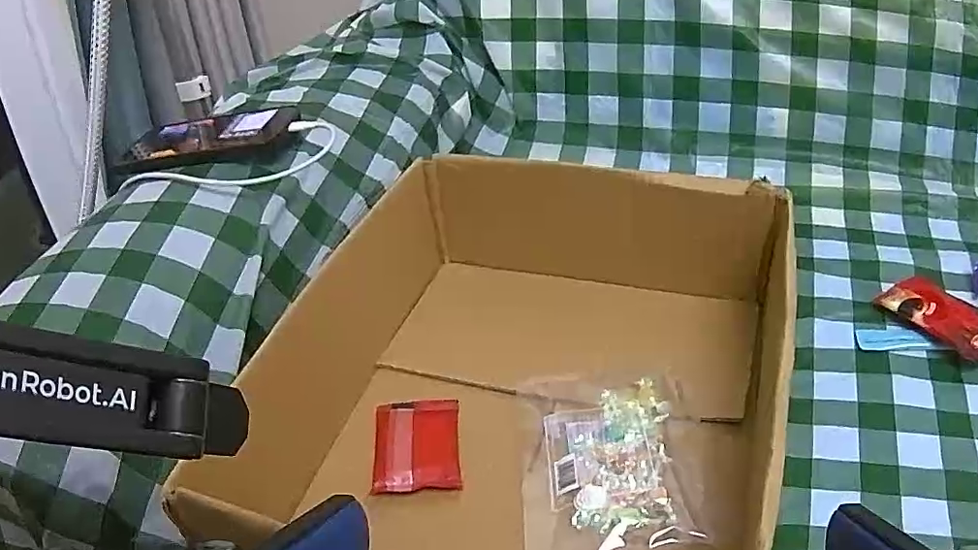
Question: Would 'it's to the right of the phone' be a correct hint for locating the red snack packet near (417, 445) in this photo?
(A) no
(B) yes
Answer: (B) yes

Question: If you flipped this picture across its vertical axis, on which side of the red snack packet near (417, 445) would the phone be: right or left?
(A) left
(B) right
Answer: (B) right

